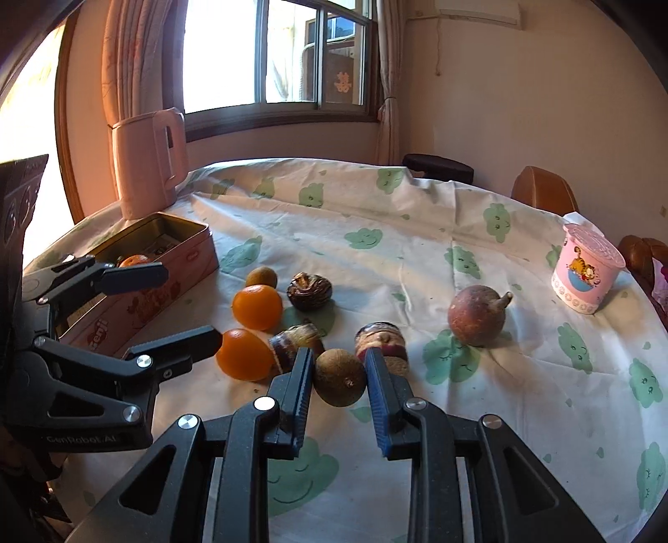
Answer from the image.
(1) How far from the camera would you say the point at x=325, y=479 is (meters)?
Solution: 0.110 meters
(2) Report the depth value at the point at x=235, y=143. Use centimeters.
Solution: 115.1 centimeters
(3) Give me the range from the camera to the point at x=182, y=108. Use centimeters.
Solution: 84.4 centimeters
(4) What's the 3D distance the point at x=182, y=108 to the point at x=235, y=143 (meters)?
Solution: 0.376 meters
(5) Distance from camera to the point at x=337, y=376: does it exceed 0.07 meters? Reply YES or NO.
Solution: YES
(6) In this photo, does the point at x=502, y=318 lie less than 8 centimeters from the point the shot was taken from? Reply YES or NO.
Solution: NO
